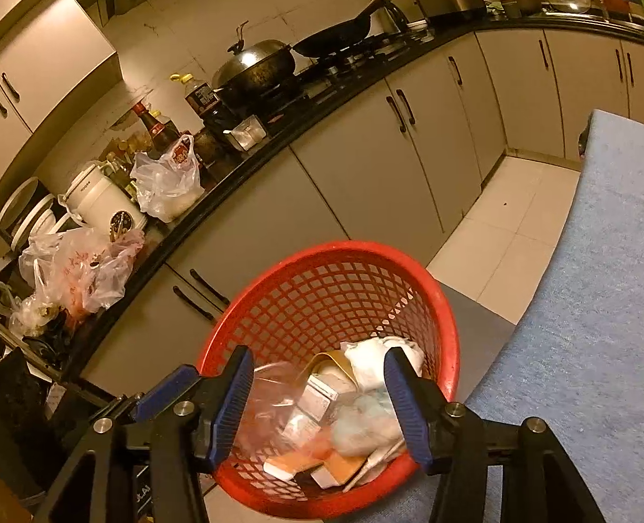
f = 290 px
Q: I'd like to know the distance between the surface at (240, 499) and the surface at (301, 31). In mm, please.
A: 1496 mm
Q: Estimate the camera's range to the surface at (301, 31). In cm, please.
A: 102 cm
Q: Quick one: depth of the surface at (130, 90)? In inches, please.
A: 29 in
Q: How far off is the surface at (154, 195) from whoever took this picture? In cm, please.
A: 55 cm
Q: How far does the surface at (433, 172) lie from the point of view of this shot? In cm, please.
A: 98 cm
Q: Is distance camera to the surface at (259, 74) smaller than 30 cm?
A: Nope
